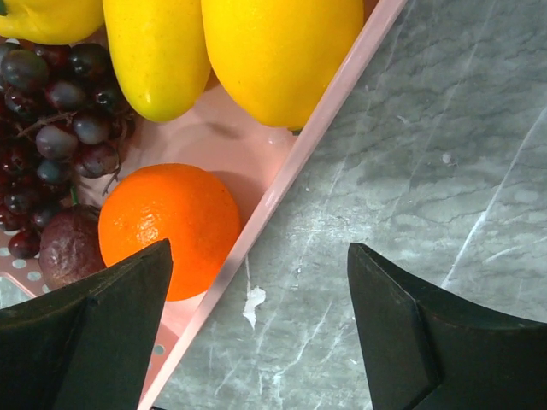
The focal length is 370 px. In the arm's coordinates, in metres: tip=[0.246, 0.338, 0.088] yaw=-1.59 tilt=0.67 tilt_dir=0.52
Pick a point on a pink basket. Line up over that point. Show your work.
Pink basket: pixel (253, 154)
Spot straight below the gripper: (314, 198)
Offset right in the picture ≈ -0.037 m
Offset up in the picture ≈ 0.024 m
Picture right, in the arm's axes = (cos(yaw), sin(yaw)) = (cos(-1.59), sin(-1.59)) = (-0.019, -1.000)
Picture up, in the arm's axes = (-sin(yaw), cos(yaw)) = (1.000, -0.019)
Move = offset right × picture right + offset up × picture up = -0.037 × (-0.019, -1.000) + 0.024 × (1.000, -0.019) = (0.025, 0.037) m
New position = tip + move = (0.246, 0.338) + (0.025, 0.037) = (0.271, 0.375) m
Distance to move = √(0.025² + 0.037²) = 0.045 m
Lined up already (within 0.02 m)? 0.045 ≥ 0.02, so no
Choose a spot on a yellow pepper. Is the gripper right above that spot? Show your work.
Yellow pepper: pixel (44, 21)
Spot straight below the gripper: (314, 198)
Offset right in the picture ≈ -0.112 m
Offset up in the picture ≈ 0.093 m
Picture right, in the arm's axes = (cos(yaw), sin(yaw)) = (cos(-1.59), sin(-1.59)) = (-0.019, -1.000)
Picture up, in the arm's axes = (-sin(yaw), cos(yaw)) = (1.000, -0.019)
Move = offset right × picture right + offset up × picture up = -0.112 × (-0.019, -1.000) + 0.093 × (1.000, -0.019) = (0.095, 0.110) m
New position = tip + move = (0.246, 0.338) + (0.095, 0.110) = (0.341, 0.448) m
Distance to move = √(0.095² + 0.110²) = 0.145 m
Lined up (within 0.02 m)? 0.145 ≥ 0.02, so no
